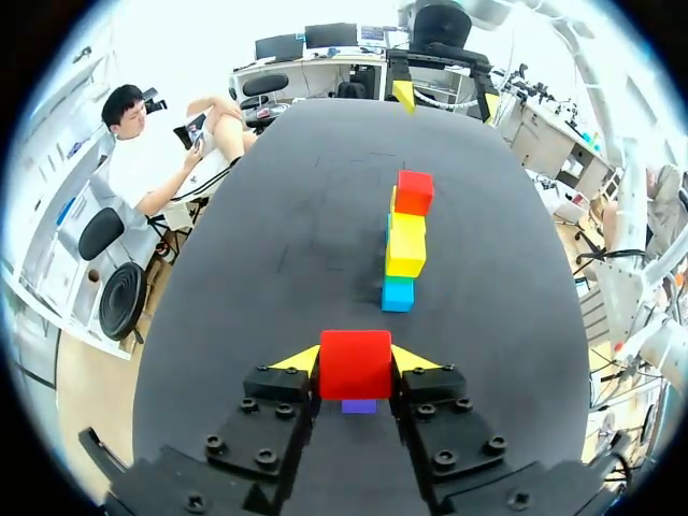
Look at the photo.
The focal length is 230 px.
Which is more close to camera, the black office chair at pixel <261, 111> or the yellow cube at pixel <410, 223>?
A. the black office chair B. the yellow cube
B
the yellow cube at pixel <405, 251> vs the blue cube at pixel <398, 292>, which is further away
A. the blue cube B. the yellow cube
A
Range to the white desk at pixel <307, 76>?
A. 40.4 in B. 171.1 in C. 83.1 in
C
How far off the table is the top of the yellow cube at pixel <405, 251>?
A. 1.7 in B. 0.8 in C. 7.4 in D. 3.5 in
D
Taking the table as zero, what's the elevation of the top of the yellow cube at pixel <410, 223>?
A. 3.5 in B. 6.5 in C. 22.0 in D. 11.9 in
A
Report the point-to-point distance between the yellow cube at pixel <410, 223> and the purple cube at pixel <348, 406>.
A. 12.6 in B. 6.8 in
B
